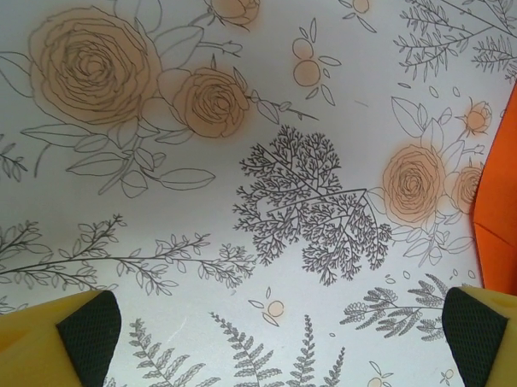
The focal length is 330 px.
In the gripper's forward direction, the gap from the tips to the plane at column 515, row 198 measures 4.1 in.
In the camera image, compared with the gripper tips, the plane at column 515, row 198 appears higher.
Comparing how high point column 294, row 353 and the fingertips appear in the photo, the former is lower.
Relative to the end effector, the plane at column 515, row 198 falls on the right.
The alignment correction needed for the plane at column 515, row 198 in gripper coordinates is 5.6 in to the right and 0.9 in down.
